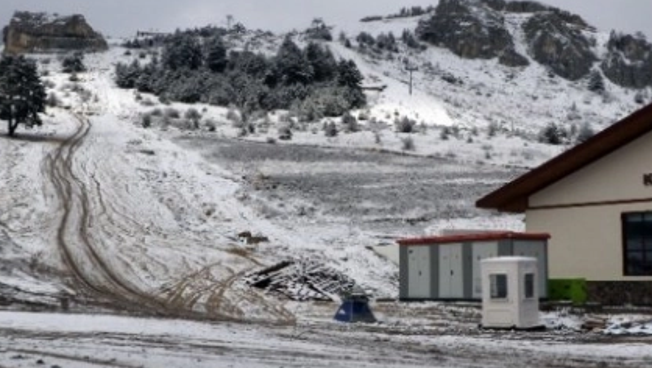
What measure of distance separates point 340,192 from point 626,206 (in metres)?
22.3

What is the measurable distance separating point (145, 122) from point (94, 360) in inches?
2533

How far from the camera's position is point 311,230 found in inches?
1780

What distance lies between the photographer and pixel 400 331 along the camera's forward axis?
24390 millimetres

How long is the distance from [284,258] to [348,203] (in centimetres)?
1136

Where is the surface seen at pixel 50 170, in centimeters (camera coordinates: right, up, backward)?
(-1620, 78, -5531)

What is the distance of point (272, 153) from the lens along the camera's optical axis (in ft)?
208

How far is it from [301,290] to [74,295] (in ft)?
26.9

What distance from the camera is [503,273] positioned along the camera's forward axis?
82.1 ft

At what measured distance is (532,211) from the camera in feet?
116

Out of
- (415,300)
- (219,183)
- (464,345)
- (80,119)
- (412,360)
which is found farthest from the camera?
(80,119)

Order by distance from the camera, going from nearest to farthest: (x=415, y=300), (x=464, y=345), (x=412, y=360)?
1. (x=412, y=360)
2. (x=464, y=345)
3. (x=415, y=300)

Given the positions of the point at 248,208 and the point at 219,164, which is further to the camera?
the point at 219,164

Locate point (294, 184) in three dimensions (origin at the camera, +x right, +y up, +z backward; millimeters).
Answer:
(-1872, -46, -54449)

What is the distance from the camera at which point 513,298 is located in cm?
2466

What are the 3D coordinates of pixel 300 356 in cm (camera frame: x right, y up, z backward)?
(-46, -314, -1681)

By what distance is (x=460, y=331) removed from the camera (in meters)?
24.7

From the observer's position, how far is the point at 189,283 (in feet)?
117

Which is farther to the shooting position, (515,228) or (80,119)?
(80,119)

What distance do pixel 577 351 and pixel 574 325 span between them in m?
7.92

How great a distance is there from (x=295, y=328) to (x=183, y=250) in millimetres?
17435

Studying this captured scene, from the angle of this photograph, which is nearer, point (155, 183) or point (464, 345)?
point (464, 345)

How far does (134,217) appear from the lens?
47012 mm
